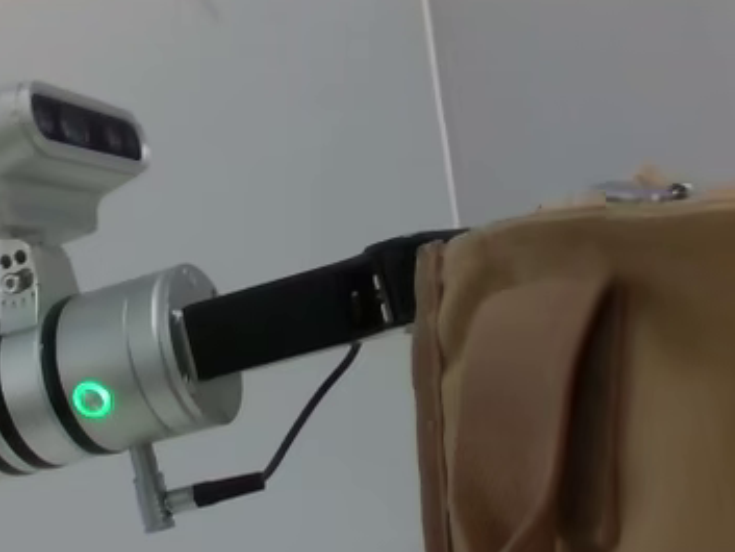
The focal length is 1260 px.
Camera distance of pixel [398, 484] (centimeters)? Reply in plain English.
Approximately 89.8 cm.
Tell me the distance from the camera to pixel [390, 198]. Use centimeters. Reply in plain English.
90.1 cm or so.
What is the distance between the camera and pixel [294, 444] (centimeters)? Reply in plain English.
Roughly 86.9 cm from the viewpoint.
